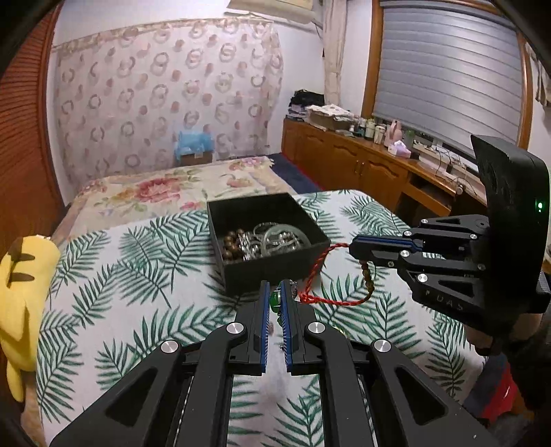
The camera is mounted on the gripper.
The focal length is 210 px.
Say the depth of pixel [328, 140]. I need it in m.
Roughly 1.653 metres from the viewpoint.

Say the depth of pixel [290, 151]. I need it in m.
2.196 metres, roughly.

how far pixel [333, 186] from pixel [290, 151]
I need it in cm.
About 74.0 centimetres, straight-line.

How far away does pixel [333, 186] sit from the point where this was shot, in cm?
That's 175.5 centimetres.

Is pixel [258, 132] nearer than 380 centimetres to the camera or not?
Yep

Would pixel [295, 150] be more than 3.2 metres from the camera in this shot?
Nope

